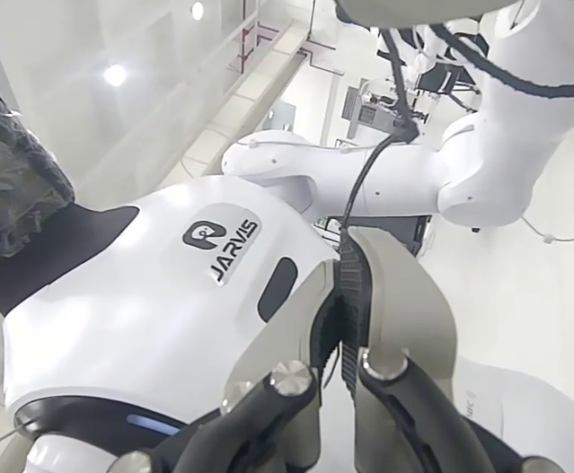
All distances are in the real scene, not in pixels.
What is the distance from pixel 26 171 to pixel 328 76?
6.583 meters

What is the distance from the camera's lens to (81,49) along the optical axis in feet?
13.053

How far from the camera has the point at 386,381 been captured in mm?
80

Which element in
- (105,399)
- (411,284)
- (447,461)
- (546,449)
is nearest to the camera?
(447,461)

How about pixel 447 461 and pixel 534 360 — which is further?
pixel 534 360

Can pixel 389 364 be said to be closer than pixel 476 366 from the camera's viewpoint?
Yes

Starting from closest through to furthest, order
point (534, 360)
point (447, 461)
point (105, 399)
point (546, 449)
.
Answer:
point (447, 461) → point (105, 399) → point (546, 449) → point (534, 360)

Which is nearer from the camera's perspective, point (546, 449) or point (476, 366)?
point (546, 449)

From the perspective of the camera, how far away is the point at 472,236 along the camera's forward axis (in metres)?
3.278

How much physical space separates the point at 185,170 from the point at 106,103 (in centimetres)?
141.5

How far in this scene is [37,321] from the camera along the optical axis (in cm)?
37.8

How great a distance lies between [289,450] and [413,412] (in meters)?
0.024

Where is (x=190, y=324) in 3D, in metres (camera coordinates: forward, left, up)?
(0.327, 0.066, -0.065)

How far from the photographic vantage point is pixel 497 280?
99.72 inches

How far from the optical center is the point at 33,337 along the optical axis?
1.218 ft

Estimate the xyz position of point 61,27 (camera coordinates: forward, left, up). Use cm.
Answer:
(374.2, 181.5, 173.1)

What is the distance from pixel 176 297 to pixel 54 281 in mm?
134

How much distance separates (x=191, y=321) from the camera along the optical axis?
0.328 meters

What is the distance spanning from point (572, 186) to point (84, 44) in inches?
157.86

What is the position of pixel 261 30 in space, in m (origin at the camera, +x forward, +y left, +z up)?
(6.658, 0.269, 3.123)

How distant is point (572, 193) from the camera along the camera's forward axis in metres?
2.027

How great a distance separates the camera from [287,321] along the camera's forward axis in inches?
4.04

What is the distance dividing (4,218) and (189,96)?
5490 mm
